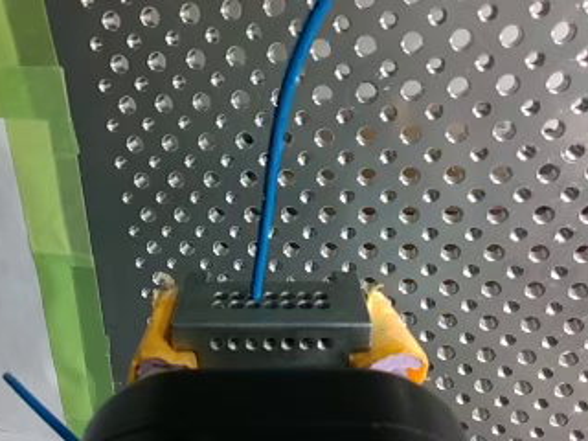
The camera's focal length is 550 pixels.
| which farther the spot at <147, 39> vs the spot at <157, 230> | The spot at <157, 230> |
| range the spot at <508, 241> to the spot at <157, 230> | 183 mm |
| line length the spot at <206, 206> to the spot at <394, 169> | 99 mm |
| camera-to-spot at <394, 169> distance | 271 mm |
